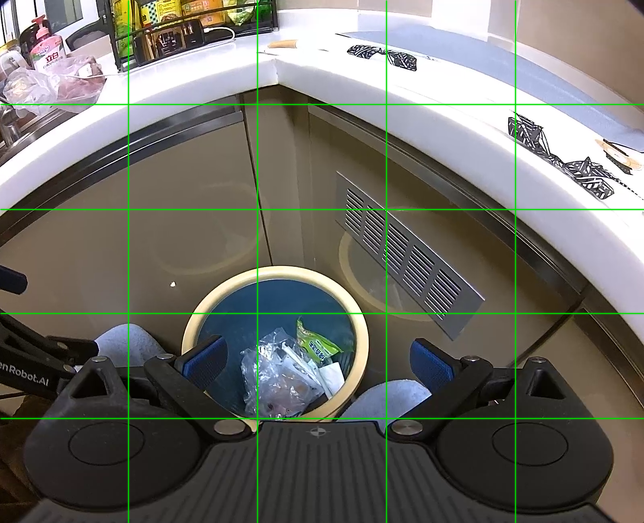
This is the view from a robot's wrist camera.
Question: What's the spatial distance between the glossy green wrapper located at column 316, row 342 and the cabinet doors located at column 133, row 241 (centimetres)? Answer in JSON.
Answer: {"answer_cm": 35.0}

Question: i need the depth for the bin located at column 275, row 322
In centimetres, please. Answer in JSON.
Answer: {"answer_cm": 55.7}

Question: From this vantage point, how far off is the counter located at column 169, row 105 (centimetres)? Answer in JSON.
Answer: {"answer_cm": 27.7}

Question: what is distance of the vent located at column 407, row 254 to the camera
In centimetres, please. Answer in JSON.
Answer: {"answer_cm": 31.5}

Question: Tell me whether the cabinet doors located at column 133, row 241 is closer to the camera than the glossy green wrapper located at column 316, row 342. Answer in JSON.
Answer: {"answer": true}

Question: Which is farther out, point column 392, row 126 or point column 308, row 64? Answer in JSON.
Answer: {"answer": "point column 308, row 64"}

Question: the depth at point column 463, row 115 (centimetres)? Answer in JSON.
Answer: {"answer_cm": 16.7}

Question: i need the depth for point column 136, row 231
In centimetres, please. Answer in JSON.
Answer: {"answer_cm": 35.9}

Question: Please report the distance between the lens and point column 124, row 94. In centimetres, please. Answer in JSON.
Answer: {"answer_cm": 28.5}

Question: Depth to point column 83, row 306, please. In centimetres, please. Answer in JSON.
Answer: {"answer_cm": 36.4}

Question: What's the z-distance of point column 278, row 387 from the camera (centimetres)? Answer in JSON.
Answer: {"answer_cm": 50.0}

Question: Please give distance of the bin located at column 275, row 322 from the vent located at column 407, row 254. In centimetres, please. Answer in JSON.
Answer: {"answer_cm": 32.2}

